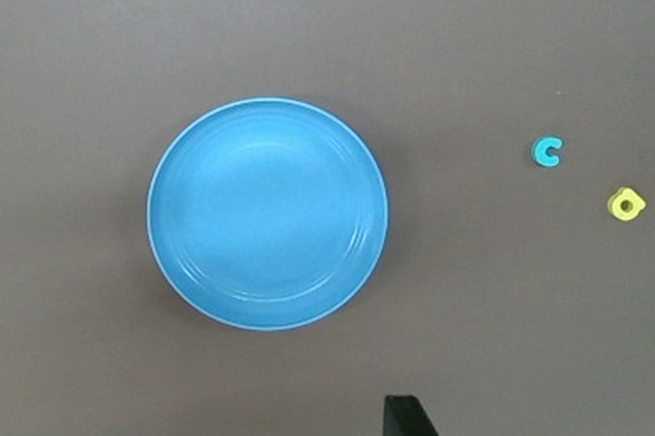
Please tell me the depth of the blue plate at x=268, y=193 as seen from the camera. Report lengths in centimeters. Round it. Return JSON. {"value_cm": 55}
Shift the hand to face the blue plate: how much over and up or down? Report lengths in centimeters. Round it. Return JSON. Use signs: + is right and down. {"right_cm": 4, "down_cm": 0}
